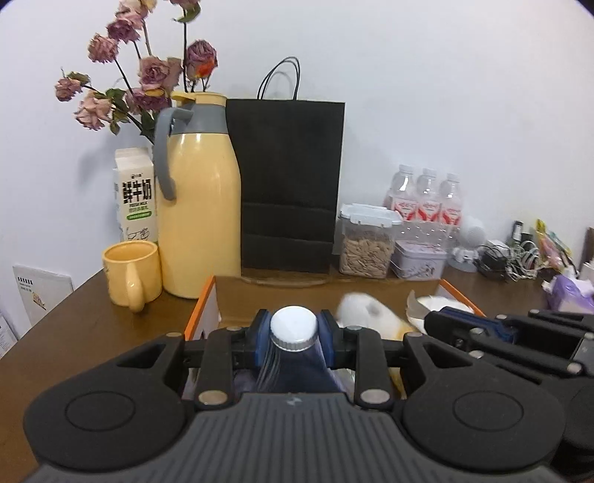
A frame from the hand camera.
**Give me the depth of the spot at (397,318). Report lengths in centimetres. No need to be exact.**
27 centimetres

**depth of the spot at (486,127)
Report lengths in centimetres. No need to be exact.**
55 centimetres

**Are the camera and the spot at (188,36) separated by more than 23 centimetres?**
yes

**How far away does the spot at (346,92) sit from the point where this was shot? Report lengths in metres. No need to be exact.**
0.54 metres

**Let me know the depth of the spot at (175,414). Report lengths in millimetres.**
50 millimetres

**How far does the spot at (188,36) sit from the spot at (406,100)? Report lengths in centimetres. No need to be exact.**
54 centimetres

